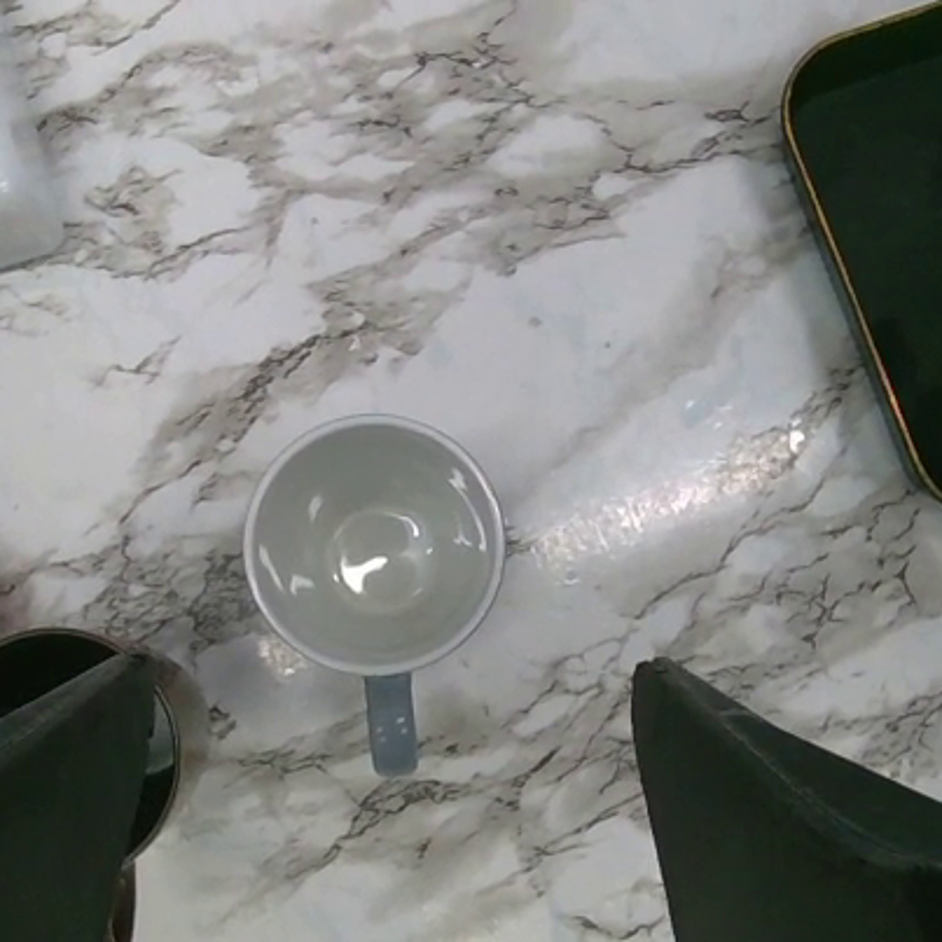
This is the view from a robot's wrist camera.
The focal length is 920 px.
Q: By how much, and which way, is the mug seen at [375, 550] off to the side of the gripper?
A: left by 1.3 cm
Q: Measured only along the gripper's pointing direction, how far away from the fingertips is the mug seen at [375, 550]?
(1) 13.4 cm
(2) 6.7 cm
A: (1)
